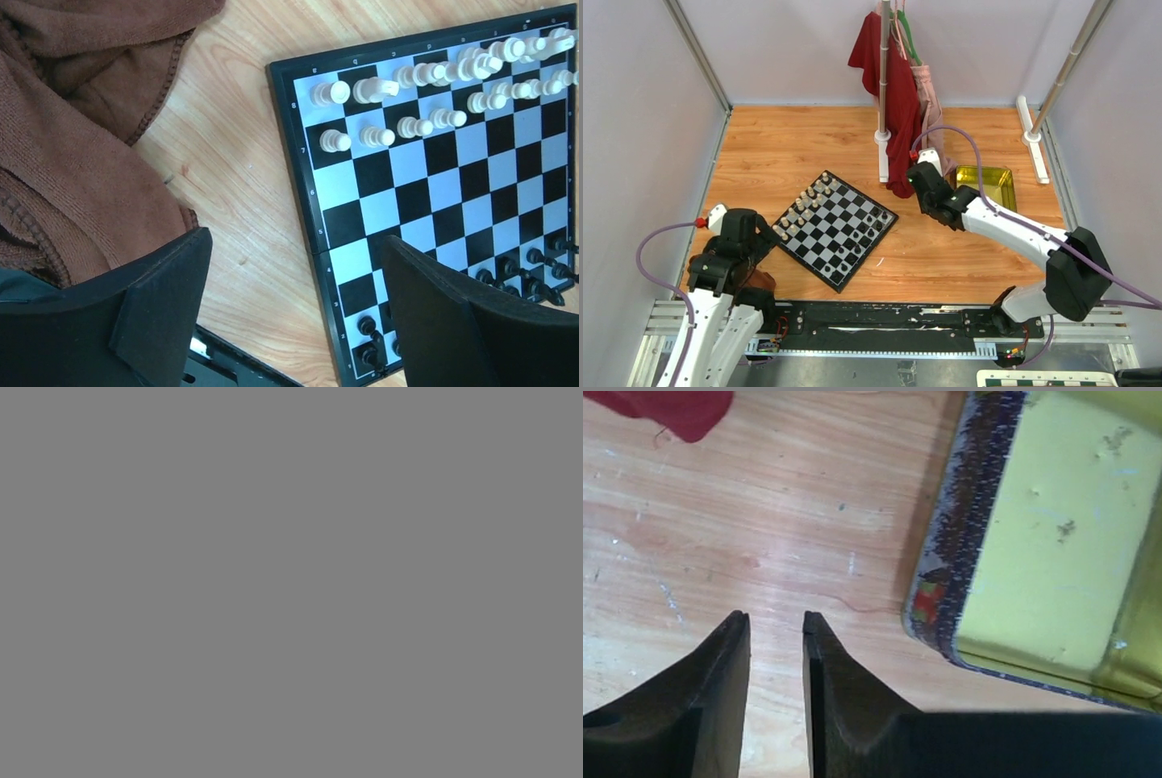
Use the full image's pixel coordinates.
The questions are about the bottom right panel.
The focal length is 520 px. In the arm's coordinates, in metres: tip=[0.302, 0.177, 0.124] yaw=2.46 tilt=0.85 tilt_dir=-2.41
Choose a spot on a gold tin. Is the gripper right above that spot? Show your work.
Gold tin: at (1122, 500)
Spot straight below the gripper: (746, 589)
Error right in the image ≈ 0.209 m
Error up in the image ≈ 0.046 m
Image right, in the arm's axes = (cos(yaw), sin(yaw)) = (cos(2.46), sin(2.46)) = (-0.777, 0.630)
Image up, in the arm's axes = (-sin(yaw), cos(yaw)) = (-0.630, -0.777)
Move = error right × image right + error up × image up = 0.209 × (-0.777, 0.630) + 0.046 × (-0.630, -0.777) = (-0.191, 0.096) m
Target = tip + move = (0.302, 0.177) + (-0.191, 0.096) = (0.111, 0.273) m
Distance to move = √((-0.191)² + 0.096²) = 0.214 m
Lined up (within 0.02 m)? 0.214 ≥ 0.02, so no
